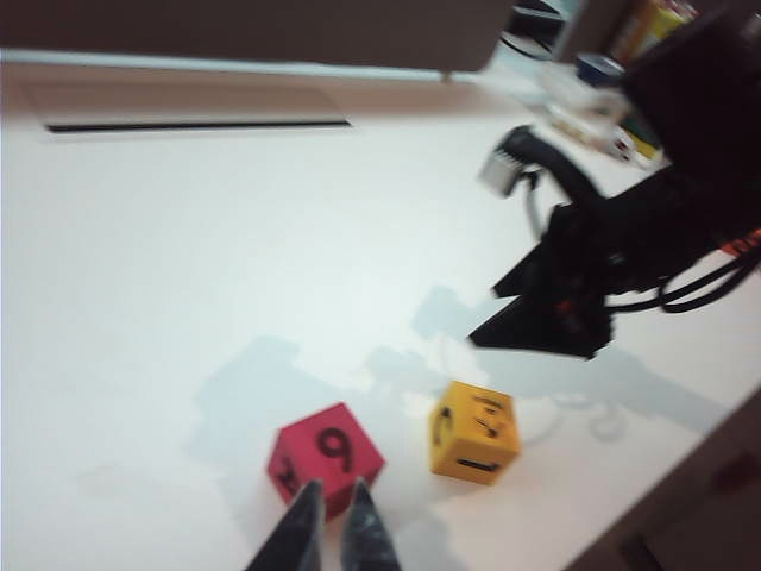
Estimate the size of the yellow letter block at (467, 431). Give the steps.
Physical size ~ 7.1 cm
Opposite edges: (429, 423), (519, 443)
Size in pixels = sqrt((519 - 429)**2 + (443 - 423)**2) = 92 px
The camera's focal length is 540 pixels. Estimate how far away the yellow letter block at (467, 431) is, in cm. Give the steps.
Depth = focal length * physical size / size in pixels = 540 * 7.1 / 92 = 41.7 cm
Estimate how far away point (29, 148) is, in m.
0.499
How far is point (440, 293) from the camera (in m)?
0.561
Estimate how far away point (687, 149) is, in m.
0.290
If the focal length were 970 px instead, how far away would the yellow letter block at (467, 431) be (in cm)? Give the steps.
Depth = focal length * physical size / size in pixels = 970 * 7.1 / 92 = 74.9 cm
